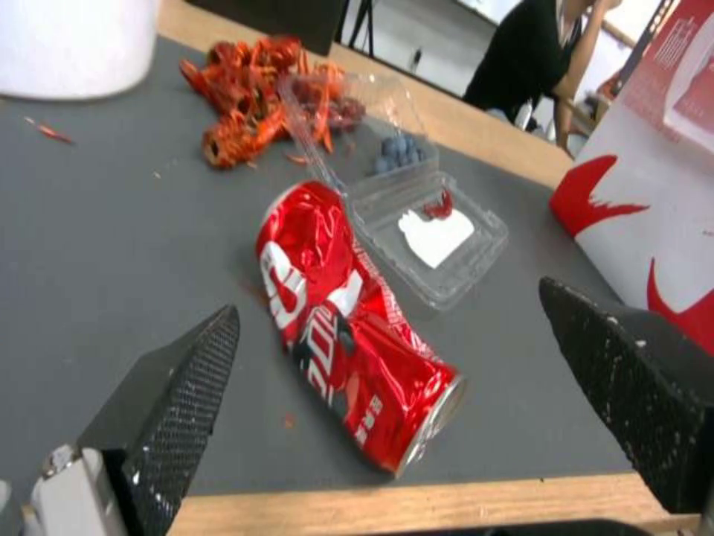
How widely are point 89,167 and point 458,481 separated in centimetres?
27.2

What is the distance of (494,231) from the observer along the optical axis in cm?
41.1

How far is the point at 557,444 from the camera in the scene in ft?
0.814

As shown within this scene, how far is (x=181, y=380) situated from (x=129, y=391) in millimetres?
11

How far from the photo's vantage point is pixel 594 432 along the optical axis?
27.2 centimetres

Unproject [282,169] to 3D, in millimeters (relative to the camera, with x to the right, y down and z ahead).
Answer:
(-65, -68, 325)

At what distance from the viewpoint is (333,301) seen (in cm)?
18.7

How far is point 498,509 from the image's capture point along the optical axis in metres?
0.199

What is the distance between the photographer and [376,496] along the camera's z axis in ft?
0.577

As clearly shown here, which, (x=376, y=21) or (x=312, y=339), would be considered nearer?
(x=312, y=339)

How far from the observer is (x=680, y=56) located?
1.368ft

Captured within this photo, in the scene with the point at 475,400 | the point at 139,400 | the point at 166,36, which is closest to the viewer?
the point at 139,400

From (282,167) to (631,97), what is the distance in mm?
457

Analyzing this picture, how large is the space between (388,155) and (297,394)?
0.848 feet

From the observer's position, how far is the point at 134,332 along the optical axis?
179 mm

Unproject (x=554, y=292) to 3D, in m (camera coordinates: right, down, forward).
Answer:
(0.060, 0.005, 0.109)

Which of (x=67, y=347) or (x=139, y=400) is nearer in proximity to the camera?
(x=139, y=400)

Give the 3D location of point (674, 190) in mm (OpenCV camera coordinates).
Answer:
(359, -67, 405)

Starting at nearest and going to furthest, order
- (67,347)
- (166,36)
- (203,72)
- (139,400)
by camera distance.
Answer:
(139,400) → (67,347) → (203,72) → (166,36)

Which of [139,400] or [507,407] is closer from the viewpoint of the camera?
[139,400]

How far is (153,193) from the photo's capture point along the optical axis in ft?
0.798

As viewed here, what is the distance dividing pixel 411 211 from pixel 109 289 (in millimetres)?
254

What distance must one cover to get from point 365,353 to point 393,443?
33 millimetres
